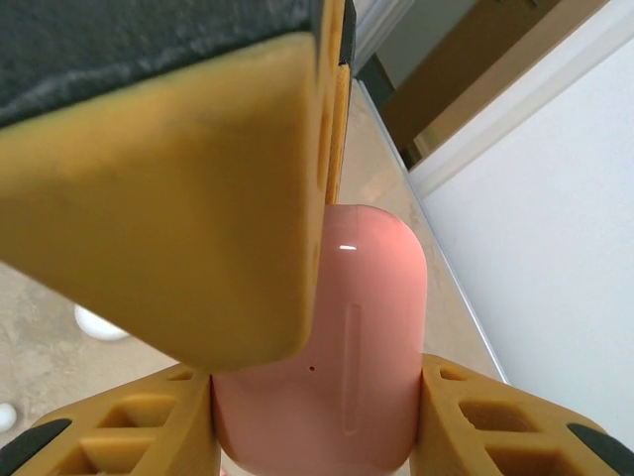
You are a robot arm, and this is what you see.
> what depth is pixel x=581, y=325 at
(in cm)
Its depth is about 54.6 centimetres.
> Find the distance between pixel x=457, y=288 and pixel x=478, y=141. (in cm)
They're about 26.1 centimetres apart.
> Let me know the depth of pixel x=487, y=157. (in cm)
Depth: 65.6 centimetres.
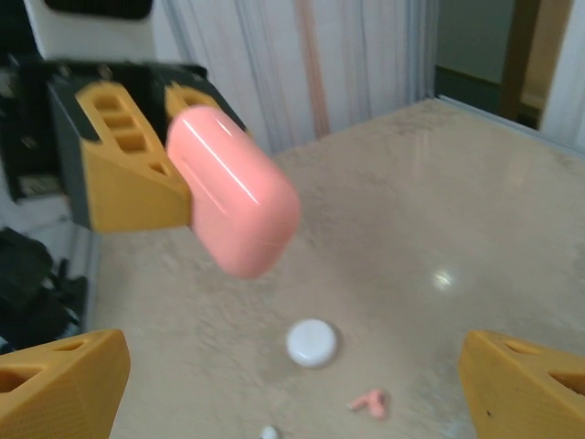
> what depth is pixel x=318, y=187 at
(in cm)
Its depth is about 59.0 centimetres.
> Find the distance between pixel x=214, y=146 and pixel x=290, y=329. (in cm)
They're about 31.2 centimetres apart.
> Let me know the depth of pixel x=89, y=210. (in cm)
Depth: 12.8 centimetres.
